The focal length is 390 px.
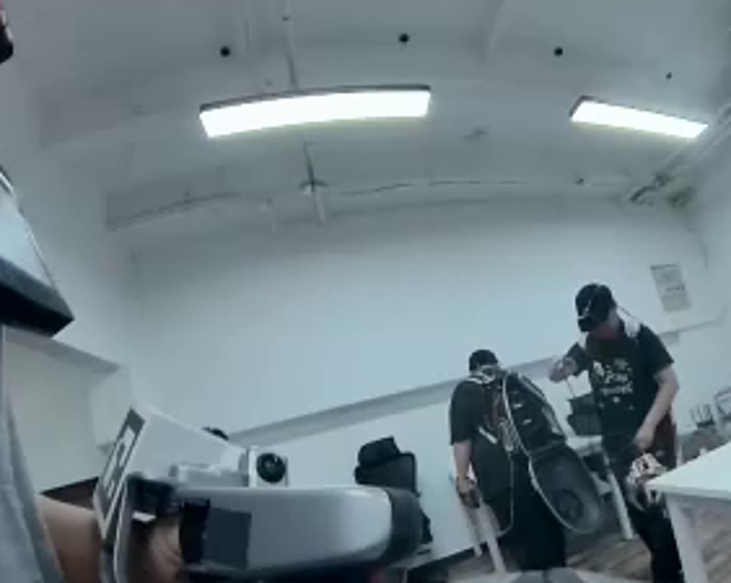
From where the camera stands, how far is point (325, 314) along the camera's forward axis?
11.049 ft

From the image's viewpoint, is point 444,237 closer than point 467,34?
No

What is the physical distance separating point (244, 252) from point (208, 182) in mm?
628

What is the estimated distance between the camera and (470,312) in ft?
10.865

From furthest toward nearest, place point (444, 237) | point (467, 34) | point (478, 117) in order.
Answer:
point (444, 237) → point (478, 117) → point (467, 34)

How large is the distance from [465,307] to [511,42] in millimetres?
2057

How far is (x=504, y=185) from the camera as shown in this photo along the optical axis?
11.733 feet

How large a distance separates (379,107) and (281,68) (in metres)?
0.825

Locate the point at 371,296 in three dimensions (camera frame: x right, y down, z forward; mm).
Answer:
(51, 41, 3404)

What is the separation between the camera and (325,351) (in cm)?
325.9

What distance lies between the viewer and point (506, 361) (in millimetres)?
3133

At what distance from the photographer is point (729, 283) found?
3.032m

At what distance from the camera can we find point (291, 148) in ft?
10.645

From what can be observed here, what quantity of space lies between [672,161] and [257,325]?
4041 millimetres

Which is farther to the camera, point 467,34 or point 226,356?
point 226,356

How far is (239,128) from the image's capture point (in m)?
2.293

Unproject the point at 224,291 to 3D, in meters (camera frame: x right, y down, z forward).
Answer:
(-1.163, -0.020, 3.491)

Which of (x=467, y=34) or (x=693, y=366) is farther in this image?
(x=693, y=366)

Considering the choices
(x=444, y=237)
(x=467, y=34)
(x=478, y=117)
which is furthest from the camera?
(x=444, y=237)

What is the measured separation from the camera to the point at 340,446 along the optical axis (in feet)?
9.893

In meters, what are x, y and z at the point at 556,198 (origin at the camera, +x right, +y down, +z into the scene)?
(1.846, -1.035, 3.726)

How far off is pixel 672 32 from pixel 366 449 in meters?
3.938

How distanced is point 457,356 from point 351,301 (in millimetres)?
982
